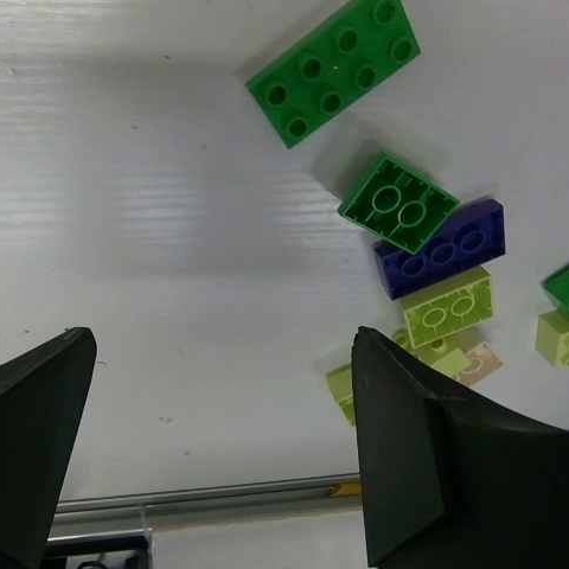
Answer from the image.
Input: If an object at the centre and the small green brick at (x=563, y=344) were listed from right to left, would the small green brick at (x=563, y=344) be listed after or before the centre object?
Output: Before
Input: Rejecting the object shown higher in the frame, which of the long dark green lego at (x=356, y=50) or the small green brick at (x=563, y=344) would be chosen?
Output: The small green brick
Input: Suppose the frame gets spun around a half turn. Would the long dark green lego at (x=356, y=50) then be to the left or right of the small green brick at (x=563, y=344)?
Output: Right
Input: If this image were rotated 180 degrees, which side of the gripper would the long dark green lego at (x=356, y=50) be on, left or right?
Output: Left
